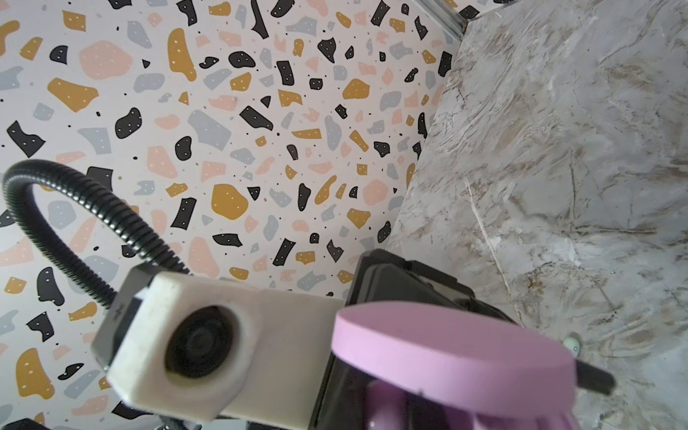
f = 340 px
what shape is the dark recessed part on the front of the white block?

it's round.

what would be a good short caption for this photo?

robot gripper by a terrazzo-patterned surface

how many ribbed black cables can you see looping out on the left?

there's just one.

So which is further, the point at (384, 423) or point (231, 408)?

point (231, 408)

